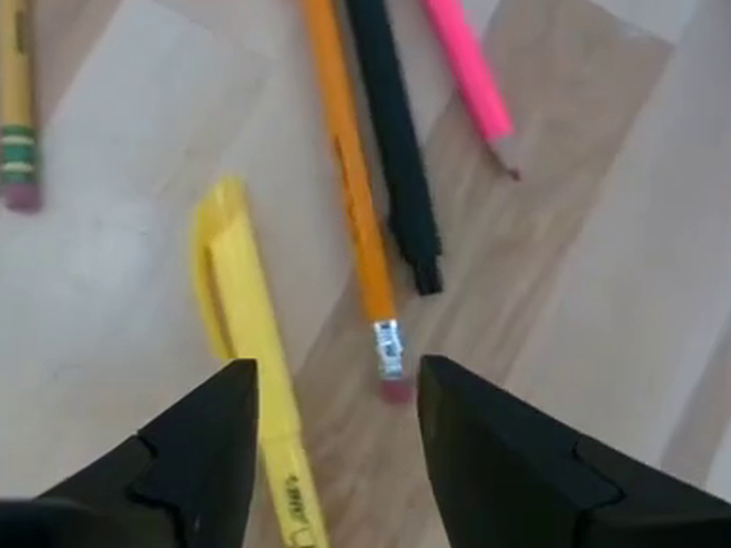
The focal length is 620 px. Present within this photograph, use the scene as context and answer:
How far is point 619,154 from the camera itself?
6.74 inches

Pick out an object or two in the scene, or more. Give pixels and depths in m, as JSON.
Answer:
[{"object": "yellow pen", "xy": [278, 397], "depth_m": 0.144}]

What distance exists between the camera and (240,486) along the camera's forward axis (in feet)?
0.28

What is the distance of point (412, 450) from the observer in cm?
15.7

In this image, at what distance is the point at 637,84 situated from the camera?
17.4 centimetres

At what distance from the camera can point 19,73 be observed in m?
0.14

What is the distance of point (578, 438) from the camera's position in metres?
0.08

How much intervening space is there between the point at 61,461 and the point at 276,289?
6.9 cm

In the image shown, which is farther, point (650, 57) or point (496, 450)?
point (650, 57)

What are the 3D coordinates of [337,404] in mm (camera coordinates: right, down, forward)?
(-8, 33, 155)

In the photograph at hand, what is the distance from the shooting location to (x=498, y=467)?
0.251ft

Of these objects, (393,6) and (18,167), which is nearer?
(18,167)

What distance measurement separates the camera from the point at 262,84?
159 mm

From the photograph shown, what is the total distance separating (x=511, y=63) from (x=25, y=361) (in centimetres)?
14.8

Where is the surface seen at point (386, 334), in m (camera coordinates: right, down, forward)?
(0.005, 0.015, 0.153)

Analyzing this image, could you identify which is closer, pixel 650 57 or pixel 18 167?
pixel 18 167

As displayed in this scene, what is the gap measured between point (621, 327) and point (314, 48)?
0.11 meters

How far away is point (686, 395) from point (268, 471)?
10.9 centimetres
